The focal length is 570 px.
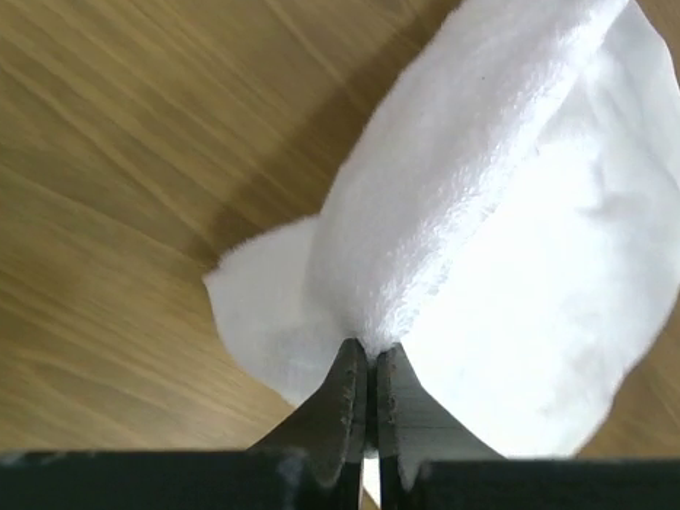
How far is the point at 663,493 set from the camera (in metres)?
0.030

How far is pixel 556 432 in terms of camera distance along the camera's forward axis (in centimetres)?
36.0

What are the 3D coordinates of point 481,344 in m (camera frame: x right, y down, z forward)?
(0.083, 0.052, 0.327)

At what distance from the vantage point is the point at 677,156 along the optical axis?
0.440 metres

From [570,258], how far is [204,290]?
0.244 meters

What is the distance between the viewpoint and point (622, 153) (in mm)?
396

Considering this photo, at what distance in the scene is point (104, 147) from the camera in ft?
0.756

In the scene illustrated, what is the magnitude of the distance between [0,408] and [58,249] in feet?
0.202

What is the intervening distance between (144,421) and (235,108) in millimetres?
140

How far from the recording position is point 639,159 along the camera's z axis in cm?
40.8

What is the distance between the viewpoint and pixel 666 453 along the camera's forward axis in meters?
0.442

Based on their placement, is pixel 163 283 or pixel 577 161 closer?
pixel 163 283

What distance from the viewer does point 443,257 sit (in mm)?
168

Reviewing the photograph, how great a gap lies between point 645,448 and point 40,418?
425mm

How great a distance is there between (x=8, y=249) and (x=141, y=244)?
0.047 m

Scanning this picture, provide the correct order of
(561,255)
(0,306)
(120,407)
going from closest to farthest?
(0,306)
(120,407)
(561,255)

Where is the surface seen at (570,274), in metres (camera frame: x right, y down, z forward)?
(0.154, 0.013, 0.369)

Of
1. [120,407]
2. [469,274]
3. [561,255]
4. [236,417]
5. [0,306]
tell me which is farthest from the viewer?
[561,255]

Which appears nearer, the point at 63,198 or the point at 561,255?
the point at 63,198

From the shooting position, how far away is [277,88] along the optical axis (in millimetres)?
269

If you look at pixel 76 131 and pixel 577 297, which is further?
pixel 577 297

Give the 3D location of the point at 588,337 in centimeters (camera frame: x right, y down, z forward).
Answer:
(17.3, 5.7, 38.0)

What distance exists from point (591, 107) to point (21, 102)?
333 mm
